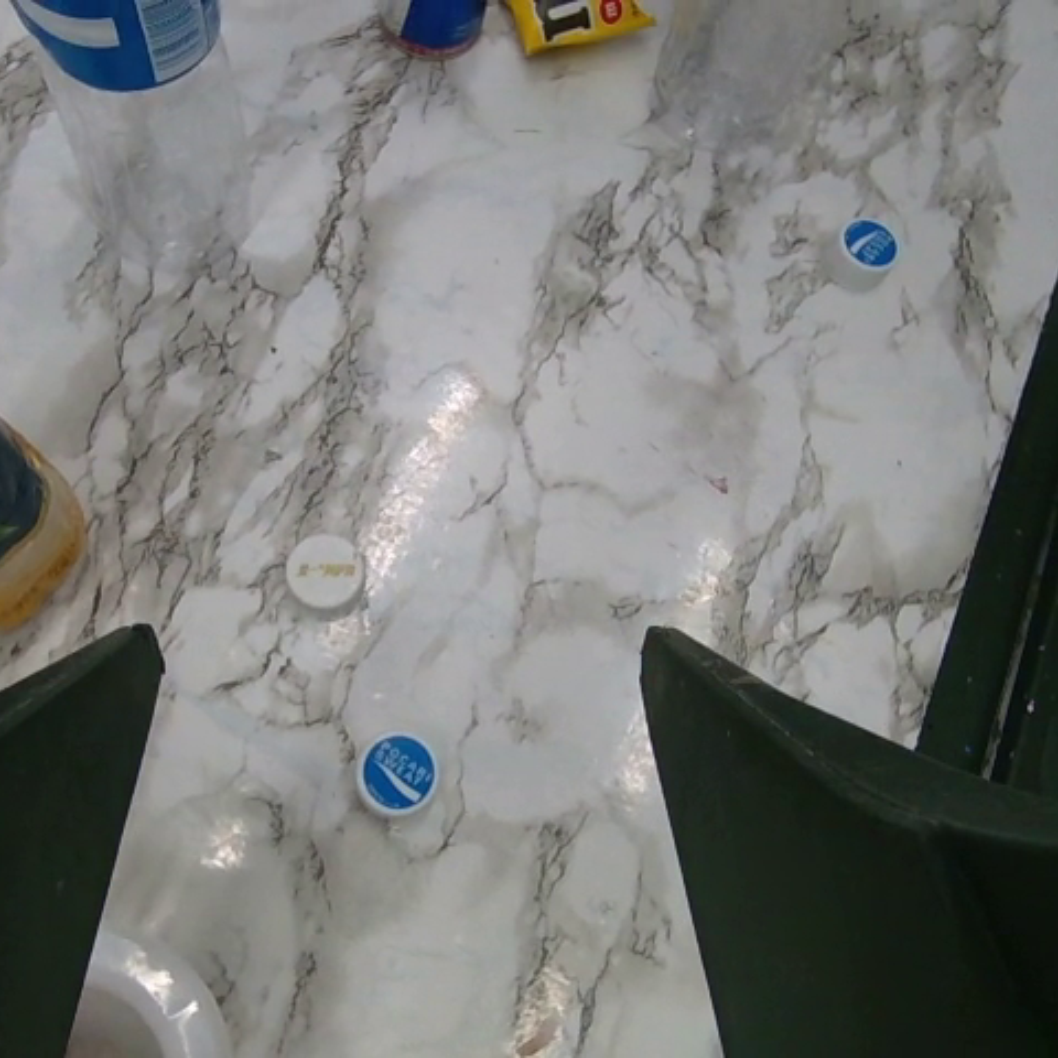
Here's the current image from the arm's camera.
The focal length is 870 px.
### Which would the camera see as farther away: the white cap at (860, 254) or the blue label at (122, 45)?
white cap

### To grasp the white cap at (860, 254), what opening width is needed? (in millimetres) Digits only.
31

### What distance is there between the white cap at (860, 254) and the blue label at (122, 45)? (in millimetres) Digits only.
311

